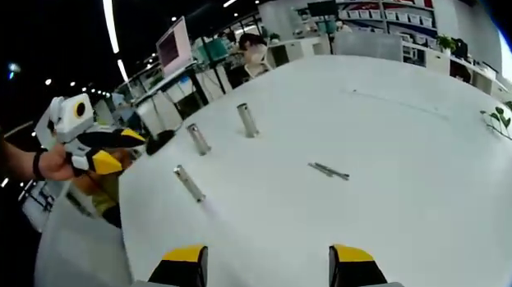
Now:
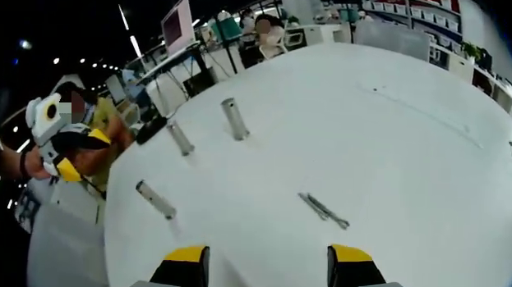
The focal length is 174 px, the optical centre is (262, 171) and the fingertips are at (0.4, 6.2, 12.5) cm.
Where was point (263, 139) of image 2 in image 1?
[272, 134]
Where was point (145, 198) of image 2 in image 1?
[181, 180]
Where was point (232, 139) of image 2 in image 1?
[244, 138]
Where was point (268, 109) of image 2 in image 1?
[271, 113]
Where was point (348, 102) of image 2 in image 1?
[336, 102]
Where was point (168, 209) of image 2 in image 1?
[198, 192]
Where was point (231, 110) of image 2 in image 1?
[245, 112]
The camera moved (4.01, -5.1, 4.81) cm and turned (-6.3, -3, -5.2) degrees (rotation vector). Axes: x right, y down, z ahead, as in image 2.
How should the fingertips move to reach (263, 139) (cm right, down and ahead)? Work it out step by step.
Match in image 1: (272, 134)
Lens distortion: small
Corrected for the turn = (272, 134) rotated by (6.3, 3, 5.2) degrees = (286, 115)
Parallax in y = 115 − 139 = -24 px
Pixels from centre = 115 − 171 = -56 px
Depth = (focal length × move down − pixels from centre × move ahead) ÷ parallax = (174 × (-5.1) − (-56) × 4.81) ÷ (-24) = (-887.4 − (-269.36)) ÷ (-24) = -618.04 ÷ (-24) = 25.8 cm
Right of the camera = (x − centre x) × depth ÷ focal length = (263 − 262) × 25.8 ÷ 174 = 0.1 cm
Down from the camera = (y − centre y) × depth ÷ focal length = (139 − 171) × 25.8 ÷ 174 = -4.7 cm
From the fingertips = (right, down, depth) − fingertips = (0.1, -4.7, 25.8) − (0.4, 6.2, 12.5) = (-0.3, -10.9, 13.3) cm
Between the fingers? no
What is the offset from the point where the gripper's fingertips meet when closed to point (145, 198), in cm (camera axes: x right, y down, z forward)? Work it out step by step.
Match in image 1: (181, 180)
Lens distortion: too large to triangulate
Depth by eye ≈ 16.5 cm
Right of the camera ≈ -13.4 cm
Down from the camera ≈ 3.2 cm
From the fingertips = (right, down, depth) − fingertips = (-13.4, 3.2, 16.5) − (0.4, 6.2, 12.5) = (-13.8, -3.0, 4.0) cm
Between the fingers? no
